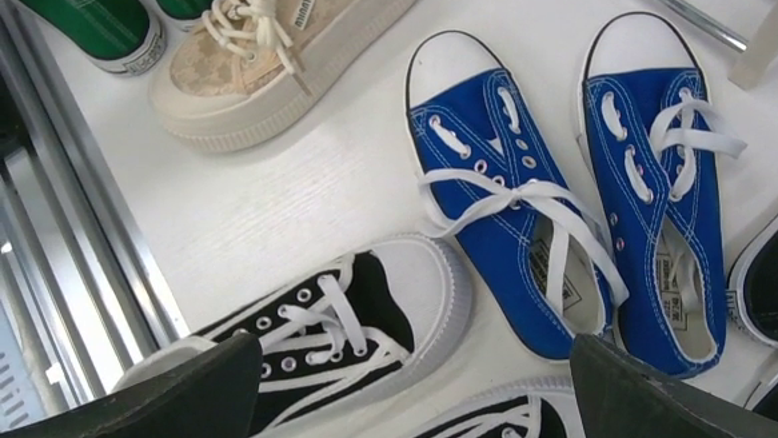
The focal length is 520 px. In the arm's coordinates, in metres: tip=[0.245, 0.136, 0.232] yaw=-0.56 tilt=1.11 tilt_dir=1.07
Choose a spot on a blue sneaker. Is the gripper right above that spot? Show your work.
Blue sneaker: at (494, 186)
Spot straight below the gripper: (455, 379)
Gap right in the picture ≈ 0.028 m
Gap up in the picture ≈ 0.110 m
Picture right, in the arm's axes = (cos(yaw), sin(yaw)) = (cos(-0.56), sin(-0.56)) = (0.847, -0.531)
Picture up, in the arm's axes = (-sin(yaw), cos(yaw)) = (0.531, 0.847)
Move = gap right · picture right + gap up · picture up = 0.028 · (0.847, -0.531) + 0.110 · (0.531, 0.847) = (0.082, 0.078) m
Goal = tip + move = (0.245, 0.136) + (0.082, 0.078) = (0.327, 0.214) m
Length of the move = √(0.082² + 0.078²) = 0.113 m
Lined up (within 0.02 m)? 0.113 ≥ 0.02, so no
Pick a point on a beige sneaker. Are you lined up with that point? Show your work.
Beige sneaker: at (274, 43)
Spot straight below the gripper: (455, 379)
Gap right in the picture ≈ -0.119 m
Gap up in the picture ≈ 0.223 m
Picture right, in the arm's axes = (cos(yaw), sin(yaw)) = (cos(-0.56), sin(-0.56)) = (0.847, -0.531)
Picture up, in the arm's axes = (-sin(yaw), cos(yaw)) = (0.531, 0.847)
Move = gap right · picture right + gap up · picture up = -0.119 · (0.847, -0.531) + 0.223 · (0.531, 0.847) = (0.018, 0.252) m
Goal = tip + move = (0.245, 0.136) + (0.018, 0.252) = (0.263, 0.388) m
Length of the move = √(0.018² + 0.252²) = 0.253 m
Lined up (within 0.02 m)? 0.253 ≥ 0.02, so no
